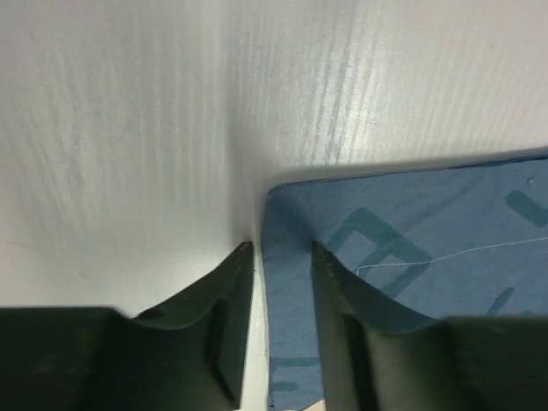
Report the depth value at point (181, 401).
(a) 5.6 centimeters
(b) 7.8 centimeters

(a) 5.6 centimeters

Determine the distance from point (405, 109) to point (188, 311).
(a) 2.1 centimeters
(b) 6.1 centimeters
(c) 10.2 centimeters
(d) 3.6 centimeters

(c) 10.2 centimeters

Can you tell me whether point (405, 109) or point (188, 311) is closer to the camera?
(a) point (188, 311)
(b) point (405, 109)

(a) point (188, 311)

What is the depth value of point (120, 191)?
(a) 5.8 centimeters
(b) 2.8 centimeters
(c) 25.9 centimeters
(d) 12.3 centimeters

(d) 12.3 centimeters

